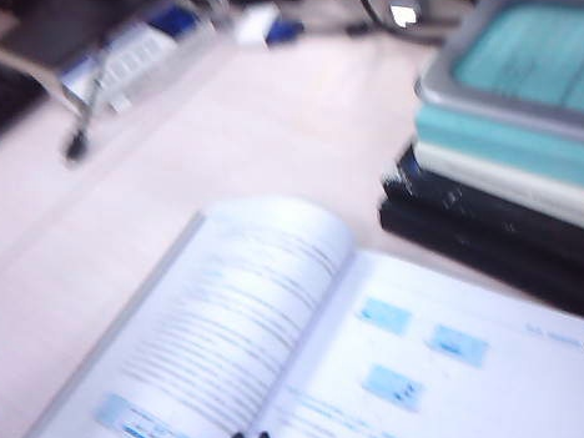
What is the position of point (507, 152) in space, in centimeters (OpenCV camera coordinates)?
(13.8, -4.2, 36.0)

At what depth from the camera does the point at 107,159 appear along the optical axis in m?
0.629

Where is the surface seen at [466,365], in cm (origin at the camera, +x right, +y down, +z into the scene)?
(10.7, 9.0, 34.8)

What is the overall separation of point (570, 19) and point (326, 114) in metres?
0.238

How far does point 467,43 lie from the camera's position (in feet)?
1.354

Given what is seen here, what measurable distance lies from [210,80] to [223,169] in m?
0.158

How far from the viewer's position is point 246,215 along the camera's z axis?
43.7 cm

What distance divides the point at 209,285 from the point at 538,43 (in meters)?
0.285

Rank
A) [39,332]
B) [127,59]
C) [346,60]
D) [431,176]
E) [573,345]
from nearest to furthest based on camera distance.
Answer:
[573,345] → [431,176] → [39,332] → [346,60] → [127,59]

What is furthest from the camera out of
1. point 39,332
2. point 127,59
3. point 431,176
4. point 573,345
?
point 127,59

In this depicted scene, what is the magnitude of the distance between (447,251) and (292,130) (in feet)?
0.750

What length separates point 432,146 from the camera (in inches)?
15.69

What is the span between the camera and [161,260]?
505 mm

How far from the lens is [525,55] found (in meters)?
0.387

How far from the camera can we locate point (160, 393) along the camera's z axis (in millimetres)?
349

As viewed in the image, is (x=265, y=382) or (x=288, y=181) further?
(x=288, y=181)

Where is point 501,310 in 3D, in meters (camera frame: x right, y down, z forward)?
(0.135, 0.059, 0.364)

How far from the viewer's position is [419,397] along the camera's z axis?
0.343m

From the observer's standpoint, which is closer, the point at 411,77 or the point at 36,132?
the point at 411,77

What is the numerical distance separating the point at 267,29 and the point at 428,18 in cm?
19.4

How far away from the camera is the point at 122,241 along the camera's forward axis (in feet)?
1.760

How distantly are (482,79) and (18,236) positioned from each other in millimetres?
471

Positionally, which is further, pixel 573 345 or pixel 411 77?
pixel 411 77
